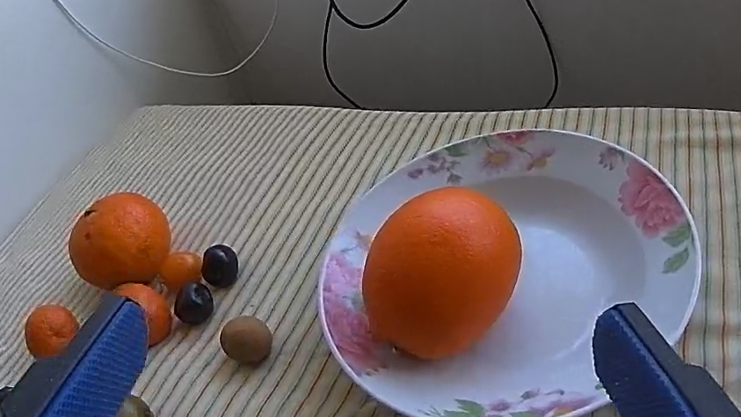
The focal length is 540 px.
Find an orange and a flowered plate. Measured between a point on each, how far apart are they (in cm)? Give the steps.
Orange: at (443, 263), depth ≈ 20.4 cm
Flowered plate: at (605, 227), depth ≈ 25.2 cm
Difference across the image ≈ 9.0 cm
Depth difference = 25.2 - 20.4 = 4.8 cm
Total distance = √(difference across the image² + depth difference²) = √(9.0² + 4.8²) = 10.2 cm
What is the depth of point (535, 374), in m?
0.20
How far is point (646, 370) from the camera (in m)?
0.08
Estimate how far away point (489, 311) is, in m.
0.21
